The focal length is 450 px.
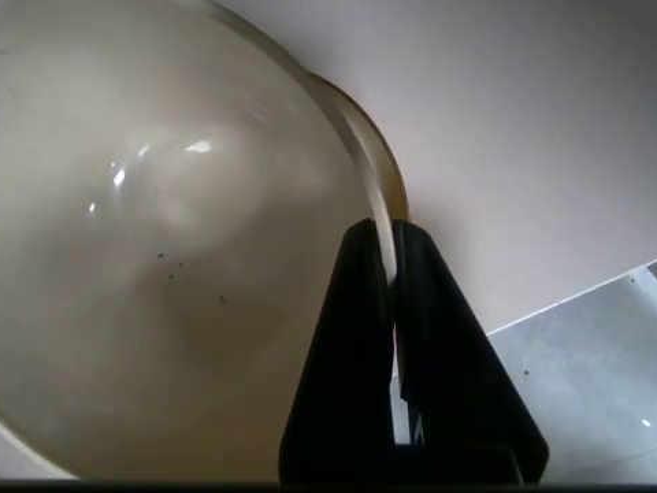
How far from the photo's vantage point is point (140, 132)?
167 mm

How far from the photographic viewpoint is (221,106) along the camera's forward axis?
0.157 m

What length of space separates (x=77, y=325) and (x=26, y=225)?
0.040 m

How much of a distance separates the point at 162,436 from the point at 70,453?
28 millimetres

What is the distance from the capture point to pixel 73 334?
171mm

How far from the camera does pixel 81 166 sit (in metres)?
0.168

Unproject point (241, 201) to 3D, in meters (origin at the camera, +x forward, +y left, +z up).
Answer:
(0.175, 0.033, 0.017)

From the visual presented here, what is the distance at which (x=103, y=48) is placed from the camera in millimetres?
138

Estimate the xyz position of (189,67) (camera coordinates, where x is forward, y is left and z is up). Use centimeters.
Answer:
(14.5, 4.4, 5.7)

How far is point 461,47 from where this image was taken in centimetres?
19.2

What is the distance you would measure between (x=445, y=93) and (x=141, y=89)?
0.398ft

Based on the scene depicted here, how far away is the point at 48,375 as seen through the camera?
16.3cm

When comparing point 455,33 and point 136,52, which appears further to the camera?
point 455,33

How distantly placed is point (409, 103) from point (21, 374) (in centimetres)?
18.3

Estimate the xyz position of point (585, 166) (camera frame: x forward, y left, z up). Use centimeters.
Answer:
(17.3, -10.2, 3.2)

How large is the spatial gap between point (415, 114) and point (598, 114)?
2.89 inches

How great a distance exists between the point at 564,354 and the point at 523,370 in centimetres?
5.3

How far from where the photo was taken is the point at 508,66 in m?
0.185

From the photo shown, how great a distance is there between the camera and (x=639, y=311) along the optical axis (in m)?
0.502
